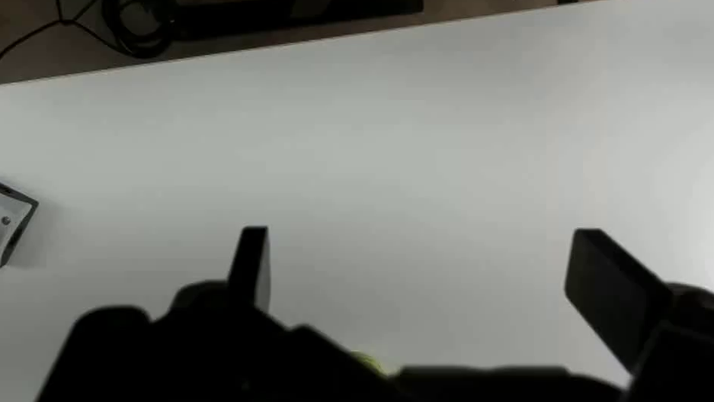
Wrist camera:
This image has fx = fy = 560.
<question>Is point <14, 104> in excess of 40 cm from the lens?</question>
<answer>Yes</answer>
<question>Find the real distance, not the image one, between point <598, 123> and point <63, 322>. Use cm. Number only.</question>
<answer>67.4</answer>
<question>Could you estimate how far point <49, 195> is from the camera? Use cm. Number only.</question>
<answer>58.7</answer>
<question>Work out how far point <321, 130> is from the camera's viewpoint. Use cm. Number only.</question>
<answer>63.8</answer>
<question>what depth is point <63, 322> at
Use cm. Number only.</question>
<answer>61.3</answer>
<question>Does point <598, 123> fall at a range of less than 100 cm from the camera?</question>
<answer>Yes</answer>
